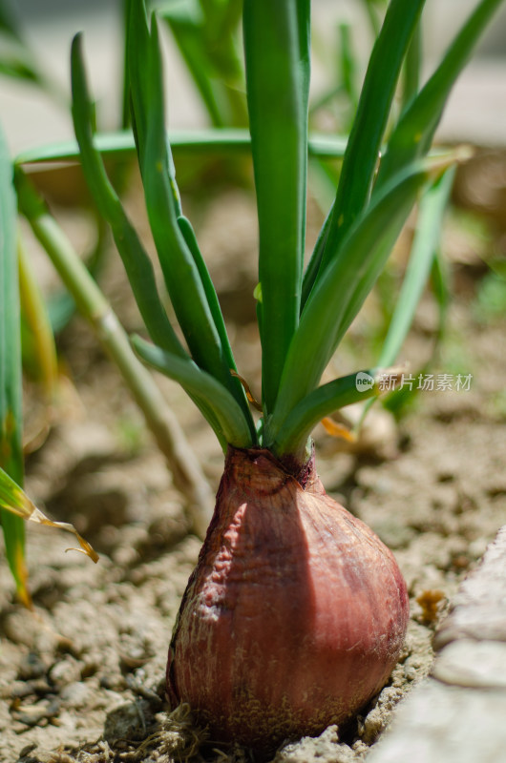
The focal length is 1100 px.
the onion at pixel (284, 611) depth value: 0.295 meters
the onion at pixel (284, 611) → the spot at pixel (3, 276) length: 0.147 meters
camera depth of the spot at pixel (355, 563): 0.305 meters
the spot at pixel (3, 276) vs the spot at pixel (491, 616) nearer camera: The spot at pixel (491, 616)
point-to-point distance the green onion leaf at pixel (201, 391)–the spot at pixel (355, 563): 0.065 meters
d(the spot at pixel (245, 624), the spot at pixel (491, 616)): 0.065 meters
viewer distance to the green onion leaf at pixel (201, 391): 0.290 meters
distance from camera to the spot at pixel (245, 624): 0.296 meters
